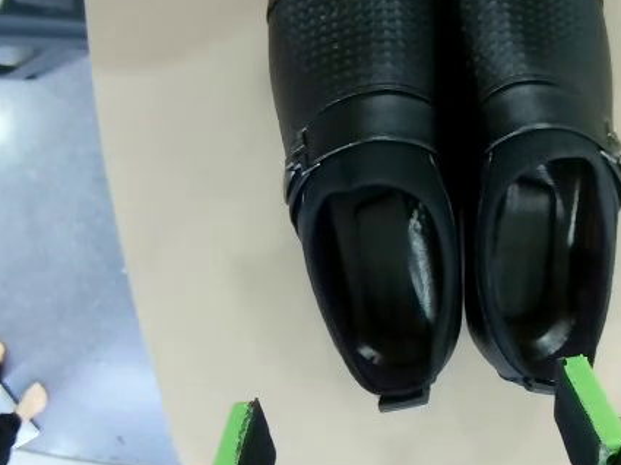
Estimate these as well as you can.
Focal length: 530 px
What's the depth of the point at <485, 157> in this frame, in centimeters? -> approx. 20.8 centimeters
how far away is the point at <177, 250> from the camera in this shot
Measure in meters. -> approx. 0.332 meters
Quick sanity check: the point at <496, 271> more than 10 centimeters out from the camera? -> yes
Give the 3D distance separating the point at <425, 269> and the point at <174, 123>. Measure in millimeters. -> approx. 175 millimeters
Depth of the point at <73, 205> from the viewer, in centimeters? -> approx. 136.8 centimeters
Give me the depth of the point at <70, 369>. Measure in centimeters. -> approx. 156.8 centimeters
